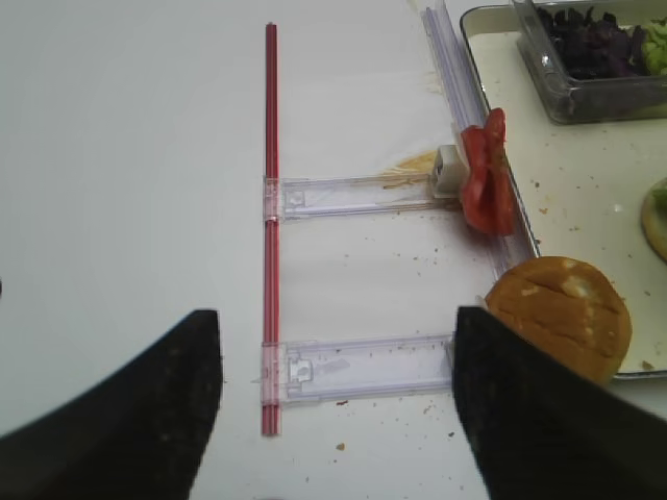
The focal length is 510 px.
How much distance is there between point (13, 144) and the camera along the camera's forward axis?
39.7cm

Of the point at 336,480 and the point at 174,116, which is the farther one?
the point at 174,116

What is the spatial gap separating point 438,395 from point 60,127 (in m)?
0.346

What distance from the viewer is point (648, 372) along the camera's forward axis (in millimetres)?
296

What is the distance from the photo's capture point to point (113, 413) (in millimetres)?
74

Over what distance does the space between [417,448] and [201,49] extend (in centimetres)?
36.8

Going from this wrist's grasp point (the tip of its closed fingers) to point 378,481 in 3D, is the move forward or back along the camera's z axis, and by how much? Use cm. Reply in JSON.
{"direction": "forward", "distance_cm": 15.6}

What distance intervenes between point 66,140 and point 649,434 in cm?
42.7

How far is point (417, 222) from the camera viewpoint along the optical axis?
36.3 centimetres

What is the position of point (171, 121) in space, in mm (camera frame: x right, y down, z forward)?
(-131, -85, 412)

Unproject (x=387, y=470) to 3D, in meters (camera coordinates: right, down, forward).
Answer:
(0.029, 0.133, 0.280)

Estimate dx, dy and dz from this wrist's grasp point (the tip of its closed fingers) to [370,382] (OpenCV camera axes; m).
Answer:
(0.020, 0.065, 0.184)

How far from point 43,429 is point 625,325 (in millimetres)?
282

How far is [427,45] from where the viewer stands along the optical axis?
469mm

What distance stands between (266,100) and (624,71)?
0.285 metres

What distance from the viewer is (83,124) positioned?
1.343 ft

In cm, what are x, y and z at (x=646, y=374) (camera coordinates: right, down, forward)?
(17.8, 8.4, 29.3)

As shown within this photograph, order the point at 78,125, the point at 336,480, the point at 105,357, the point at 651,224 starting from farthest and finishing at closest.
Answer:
the point at 78,125, the point at 651,224, the point at 105,357, the point at 336,480

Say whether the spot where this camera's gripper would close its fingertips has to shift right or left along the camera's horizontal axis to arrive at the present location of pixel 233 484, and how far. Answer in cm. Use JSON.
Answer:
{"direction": "left", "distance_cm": 5.5}

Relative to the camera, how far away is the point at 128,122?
1.350 feet

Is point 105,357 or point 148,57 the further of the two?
point 148,57

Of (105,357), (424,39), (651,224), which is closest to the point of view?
(105,357)

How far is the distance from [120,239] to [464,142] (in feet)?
0.795

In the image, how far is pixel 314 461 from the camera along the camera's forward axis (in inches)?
11.10

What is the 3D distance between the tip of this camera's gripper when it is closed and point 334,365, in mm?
197

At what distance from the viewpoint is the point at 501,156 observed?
0.328 metres

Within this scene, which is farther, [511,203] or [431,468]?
[511,203]
